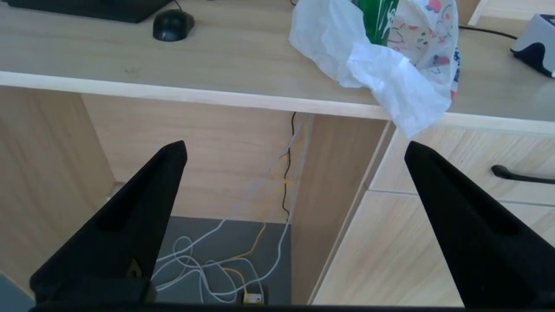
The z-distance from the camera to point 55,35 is 394 mm.
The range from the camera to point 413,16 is 456 mm.
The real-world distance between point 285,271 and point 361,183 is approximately 776 mm.
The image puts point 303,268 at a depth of 867 mm.
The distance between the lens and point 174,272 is 1085 mm.
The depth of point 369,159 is 422 mm.
